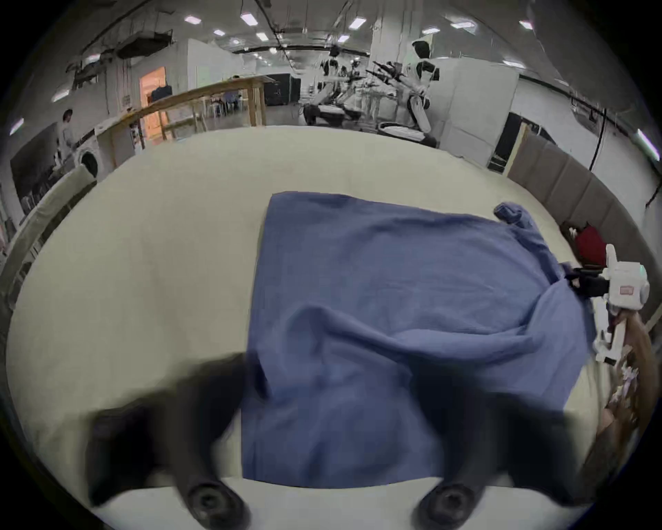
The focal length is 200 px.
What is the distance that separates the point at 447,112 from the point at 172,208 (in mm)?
3514

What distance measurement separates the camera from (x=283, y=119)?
3390 mm

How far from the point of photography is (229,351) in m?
0.111

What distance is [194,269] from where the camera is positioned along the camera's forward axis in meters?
0.150

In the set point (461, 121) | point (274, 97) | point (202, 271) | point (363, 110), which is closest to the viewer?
point (202, 271)

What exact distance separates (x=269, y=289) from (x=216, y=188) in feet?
0.702

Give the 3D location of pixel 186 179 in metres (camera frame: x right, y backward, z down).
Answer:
(-0.268, -0.276, -0.159)

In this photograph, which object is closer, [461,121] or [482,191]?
[482,191]

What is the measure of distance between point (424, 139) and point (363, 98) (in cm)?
263.8

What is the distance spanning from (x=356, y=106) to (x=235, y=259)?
4870 mm

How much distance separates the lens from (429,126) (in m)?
1.767

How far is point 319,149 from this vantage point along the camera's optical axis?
1.370ft

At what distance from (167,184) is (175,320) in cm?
31.2

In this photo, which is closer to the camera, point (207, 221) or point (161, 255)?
point (161, 255)

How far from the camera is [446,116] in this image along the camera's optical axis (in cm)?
207.2

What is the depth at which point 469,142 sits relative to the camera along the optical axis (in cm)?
191.2

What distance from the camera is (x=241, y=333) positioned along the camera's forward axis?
0.395 feet

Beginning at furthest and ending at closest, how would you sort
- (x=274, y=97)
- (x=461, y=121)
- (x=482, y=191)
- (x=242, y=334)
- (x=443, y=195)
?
1. (x=274, y=97)
2. (x=461, y=121)
3. (x=482, y=191)
4. (x=443, y=195)
5. (x=242, y=334)

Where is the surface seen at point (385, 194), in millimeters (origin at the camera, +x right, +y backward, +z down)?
(84, -281, -109)

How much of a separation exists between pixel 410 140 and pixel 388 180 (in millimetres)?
2091

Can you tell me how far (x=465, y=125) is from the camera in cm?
184.4

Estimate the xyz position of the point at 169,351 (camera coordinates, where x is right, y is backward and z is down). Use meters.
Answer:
(-0.116, -0.100, 0.061)

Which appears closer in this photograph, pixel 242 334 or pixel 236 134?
pixel 242 334
